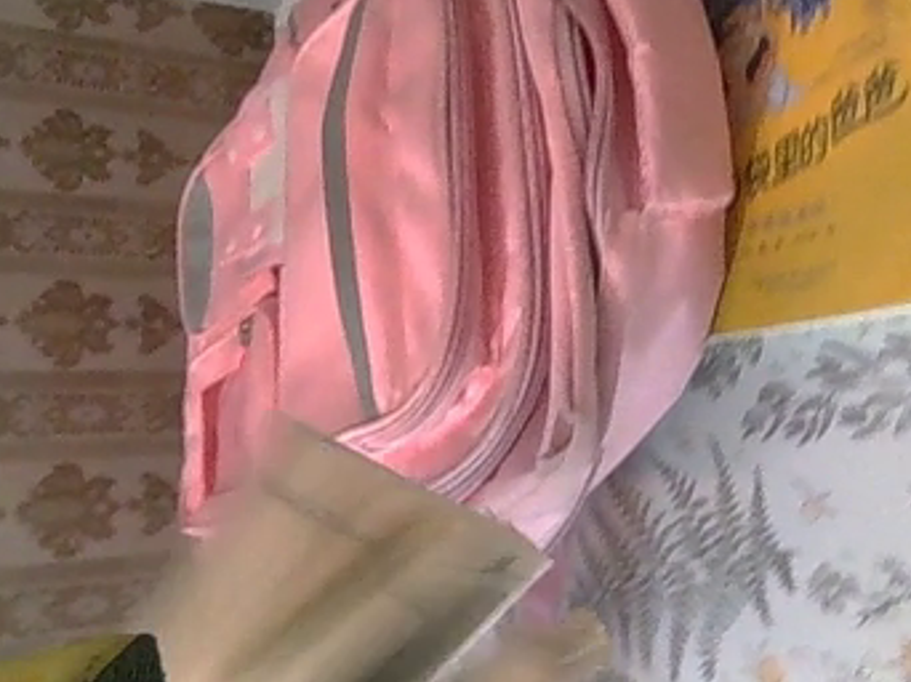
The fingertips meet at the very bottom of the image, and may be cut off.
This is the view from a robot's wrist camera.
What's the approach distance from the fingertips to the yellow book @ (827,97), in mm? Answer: 290 millimeters
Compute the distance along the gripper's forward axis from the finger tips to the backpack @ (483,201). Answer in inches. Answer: 12.8 inches
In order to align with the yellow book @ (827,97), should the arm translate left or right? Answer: right
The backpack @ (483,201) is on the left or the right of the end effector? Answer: left
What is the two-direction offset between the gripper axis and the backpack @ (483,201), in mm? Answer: 22 millimeters to the left; 77 millimeters down
